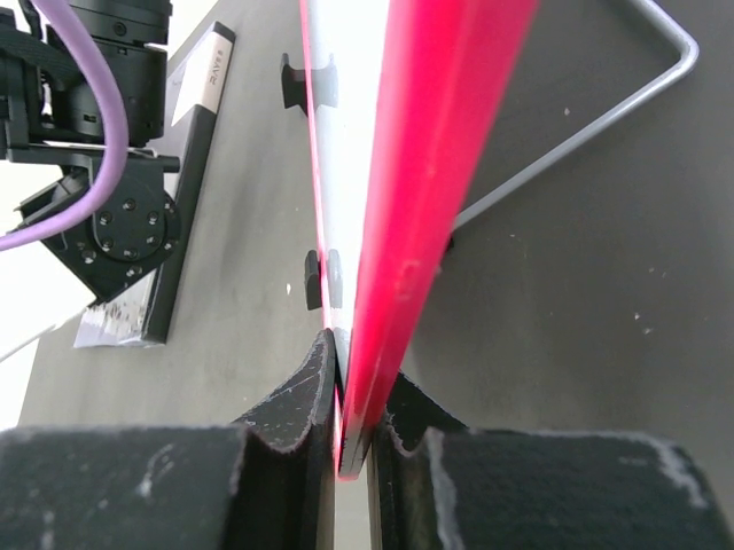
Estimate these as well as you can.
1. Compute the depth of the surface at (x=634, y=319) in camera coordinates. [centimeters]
Approximately 13.6 centimeters.
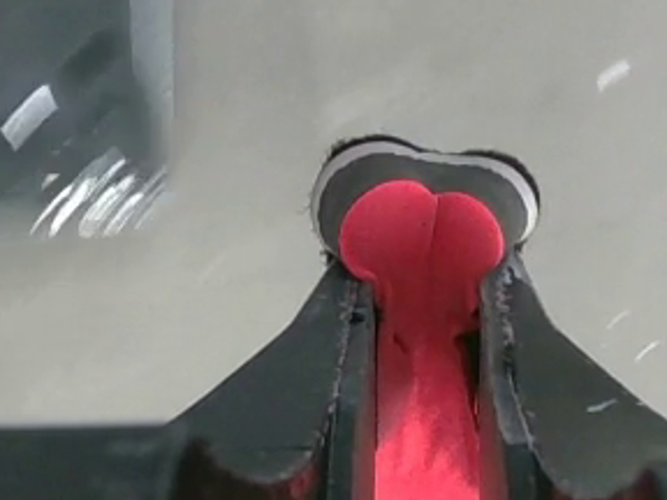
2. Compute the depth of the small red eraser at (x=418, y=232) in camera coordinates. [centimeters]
Approximately 13.4 centimeters.
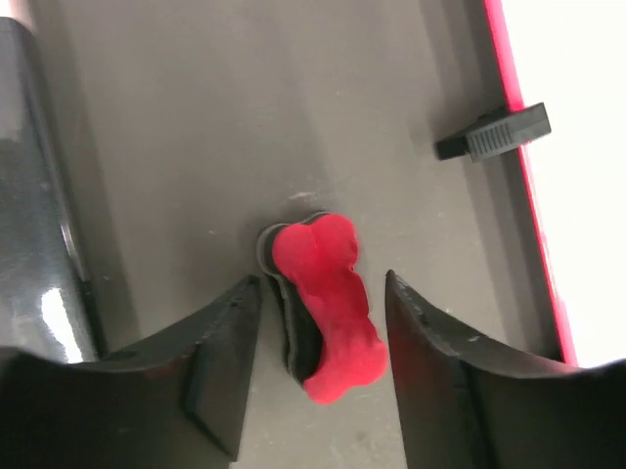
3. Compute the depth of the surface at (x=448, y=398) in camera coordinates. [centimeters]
Approximately 7.2 centimeters.
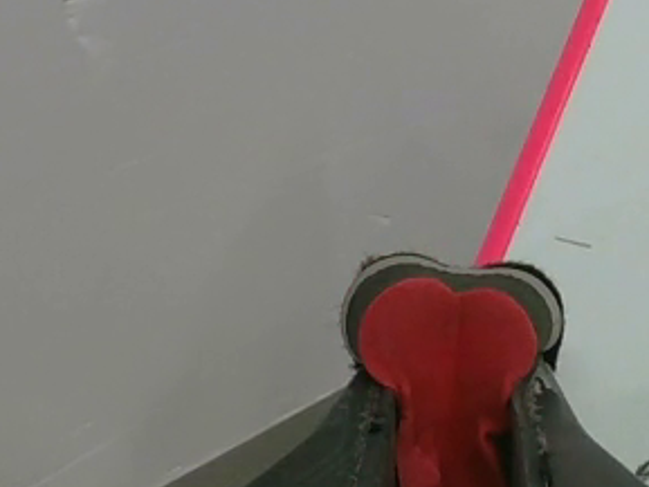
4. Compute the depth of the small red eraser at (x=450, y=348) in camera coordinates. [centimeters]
Approximately 12.7 centimeters.
